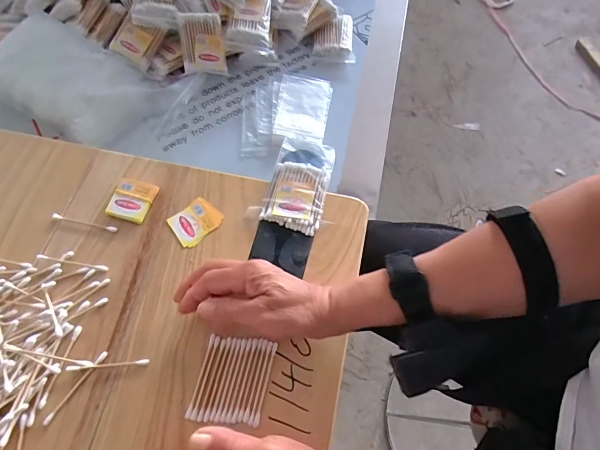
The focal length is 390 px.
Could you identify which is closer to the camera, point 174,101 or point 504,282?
point 504,282

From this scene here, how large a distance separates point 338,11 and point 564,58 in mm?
1038

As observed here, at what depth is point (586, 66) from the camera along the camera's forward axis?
3.845 ft

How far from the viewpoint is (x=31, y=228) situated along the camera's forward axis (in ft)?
1.347

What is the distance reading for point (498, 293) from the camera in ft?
0.901

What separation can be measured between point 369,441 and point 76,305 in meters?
0.646

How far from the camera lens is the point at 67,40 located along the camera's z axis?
1.675 feet

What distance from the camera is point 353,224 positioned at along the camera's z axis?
1.366 feet

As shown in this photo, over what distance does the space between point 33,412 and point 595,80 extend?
150.1 centimetres

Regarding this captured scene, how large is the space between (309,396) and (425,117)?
97.0 centimetres

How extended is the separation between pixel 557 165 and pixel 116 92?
3.693ft

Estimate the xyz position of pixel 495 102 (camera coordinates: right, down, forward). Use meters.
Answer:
(0.581, -0.365, 1.151)

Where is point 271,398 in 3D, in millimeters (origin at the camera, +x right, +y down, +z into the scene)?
(-25, 153, 343)

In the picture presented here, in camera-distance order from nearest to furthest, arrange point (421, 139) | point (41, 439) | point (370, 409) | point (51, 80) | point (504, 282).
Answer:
point (504, 282) < point (41, 439) < point (51, 80) < point (370, 409) < point (421, 139)

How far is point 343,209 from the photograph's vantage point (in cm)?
42.5

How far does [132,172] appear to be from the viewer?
1.443 feet

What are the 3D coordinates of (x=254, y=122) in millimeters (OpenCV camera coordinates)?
(-64, -142, 538)

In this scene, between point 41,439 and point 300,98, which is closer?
point 41,439

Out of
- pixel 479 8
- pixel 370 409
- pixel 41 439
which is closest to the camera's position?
pixel 41 439

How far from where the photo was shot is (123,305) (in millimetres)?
378

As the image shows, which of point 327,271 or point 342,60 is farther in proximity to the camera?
point 342,60

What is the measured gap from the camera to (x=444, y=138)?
110.1cm

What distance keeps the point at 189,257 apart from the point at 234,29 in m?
0.335
